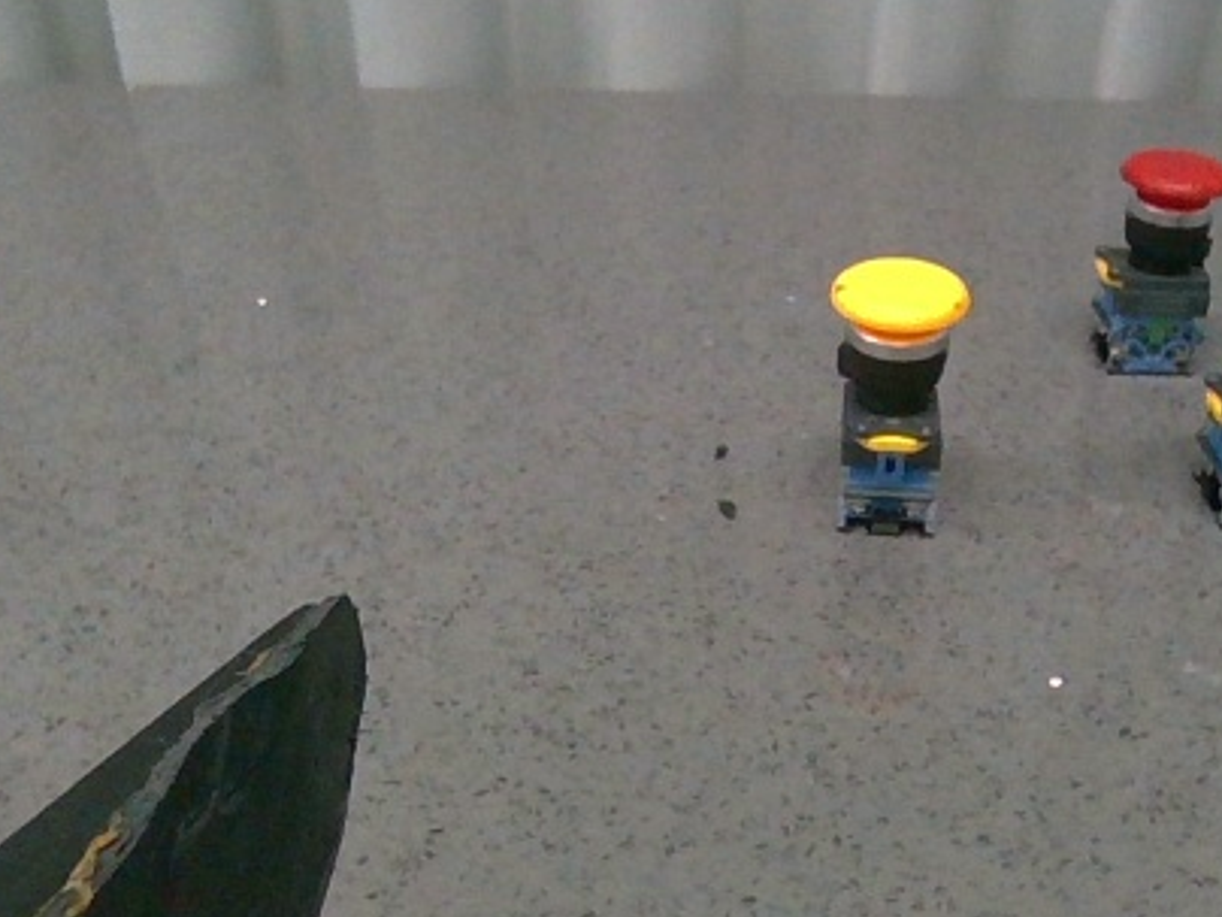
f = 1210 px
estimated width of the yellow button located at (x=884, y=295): 0.037m
